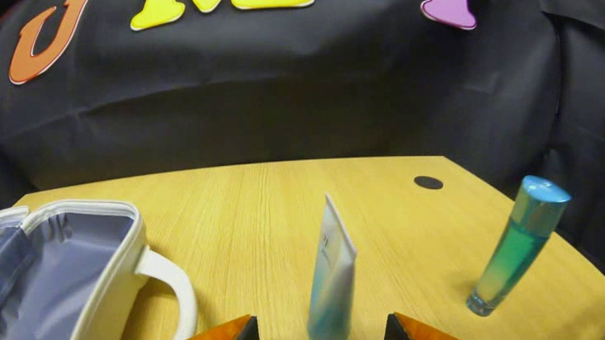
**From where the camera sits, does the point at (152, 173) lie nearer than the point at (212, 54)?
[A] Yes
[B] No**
B

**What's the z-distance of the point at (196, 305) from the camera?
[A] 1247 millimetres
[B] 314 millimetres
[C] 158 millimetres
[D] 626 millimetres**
C

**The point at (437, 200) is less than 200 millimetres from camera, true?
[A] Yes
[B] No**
B

